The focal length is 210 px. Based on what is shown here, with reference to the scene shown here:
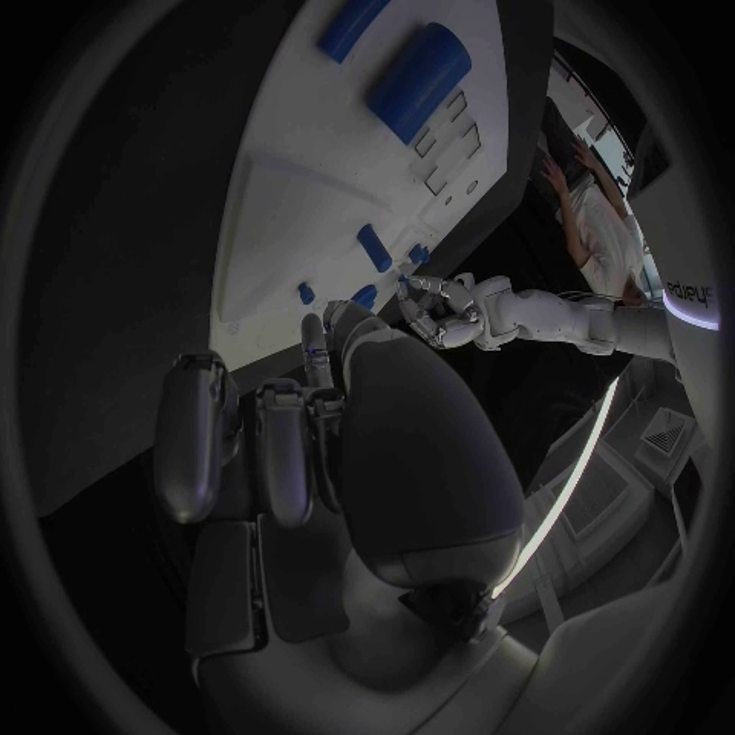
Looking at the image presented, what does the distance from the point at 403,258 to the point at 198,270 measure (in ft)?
0.928

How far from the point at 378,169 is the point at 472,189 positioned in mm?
203

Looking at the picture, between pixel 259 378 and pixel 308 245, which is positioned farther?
pixel 259 378

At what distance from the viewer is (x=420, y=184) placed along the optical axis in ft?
0.596

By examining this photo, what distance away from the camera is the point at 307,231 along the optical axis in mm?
132

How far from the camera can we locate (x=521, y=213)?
0.905 m

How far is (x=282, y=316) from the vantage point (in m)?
0.221

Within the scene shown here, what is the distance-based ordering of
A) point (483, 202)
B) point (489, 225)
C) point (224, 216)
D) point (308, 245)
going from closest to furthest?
1. point (224, 216)
2. point (308, 245)
3. point (483, 202)
4. point (489, 225)

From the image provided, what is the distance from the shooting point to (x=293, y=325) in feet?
0.843

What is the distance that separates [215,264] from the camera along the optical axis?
0.380ft

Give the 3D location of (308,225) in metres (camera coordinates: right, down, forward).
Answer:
(-0.038, -0.079, 0.129)

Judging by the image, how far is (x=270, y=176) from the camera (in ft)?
0.269

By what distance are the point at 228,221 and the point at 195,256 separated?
0.033 metres

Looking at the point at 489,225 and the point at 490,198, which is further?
the point at 489,225

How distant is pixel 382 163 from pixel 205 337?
198mm

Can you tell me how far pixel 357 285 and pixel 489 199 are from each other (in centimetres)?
33.3

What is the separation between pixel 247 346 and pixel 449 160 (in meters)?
0.263

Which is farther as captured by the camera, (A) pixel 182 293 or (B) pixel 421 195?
(B) pixel 421 195

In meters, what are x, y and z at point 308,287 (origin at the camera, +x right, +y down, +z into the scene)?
(-0.049, -0.058, 0.178)

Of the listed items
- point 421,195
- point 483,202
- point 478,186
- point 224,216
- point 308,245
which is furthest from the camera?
point 483,202

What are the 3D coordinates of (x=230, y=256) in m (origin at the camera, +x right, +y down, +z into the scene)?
(-0.079, -0.053, 0.102)

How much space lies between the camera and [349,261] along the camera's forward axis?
205mm

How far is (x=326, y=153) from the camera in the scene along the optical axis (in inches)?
4.01
